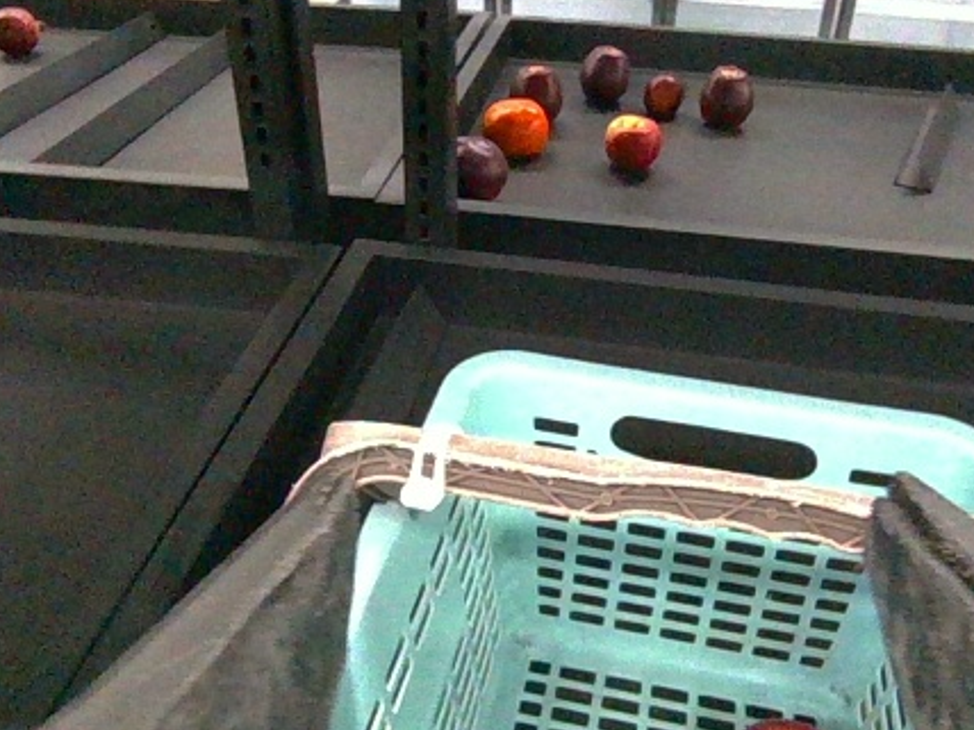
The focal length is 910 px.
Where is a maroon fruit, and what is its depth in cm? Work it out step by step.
Pixel: (606, 67)
Edge pixels: (605, 46), (605, 108)
Apparent span = 108 - 46 = 62 px
Actual span ~ 9.5 cm
Depth = focal length * actual span / apparent span = 910 * 9.5 / 62 = 139.4 cm
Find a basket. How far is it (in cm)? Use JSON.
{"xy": [551, 681], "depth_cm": 53.9}
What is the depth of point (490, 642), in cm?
51.7
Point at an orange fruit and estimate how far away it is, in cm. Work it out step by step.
Pixel: (515, 123)
Edge pixels: (483, 129), (549, 129)
Apparent span = 549 - 483 = 66 px
Actual span ~ 8.7 cm
Depth = focal length * actual span / apparent span = 910 * 8.7 / 66 = 120.0 cm
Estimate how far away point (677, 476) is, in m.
0.253
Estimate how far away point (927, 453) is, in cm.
43.2
